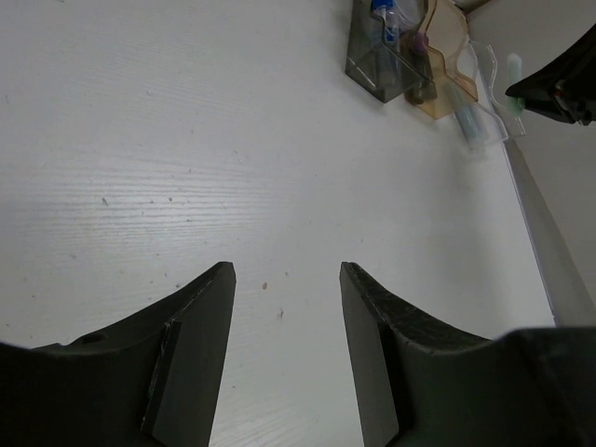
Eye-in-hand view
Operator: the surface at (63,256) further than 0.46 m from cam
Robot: No.
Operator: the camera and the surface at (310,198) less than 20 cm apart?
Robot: No.
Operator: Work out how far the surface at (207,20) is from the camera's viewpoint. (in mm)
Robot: 327 mm.
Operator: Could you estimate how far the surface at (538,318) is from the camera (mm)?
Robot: 586 mm.
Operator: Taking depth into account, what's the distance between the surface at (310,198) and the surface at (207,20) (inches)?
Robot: 7.4 in.
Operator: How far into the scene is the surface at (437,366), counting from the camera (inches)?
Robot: 1.8 in.
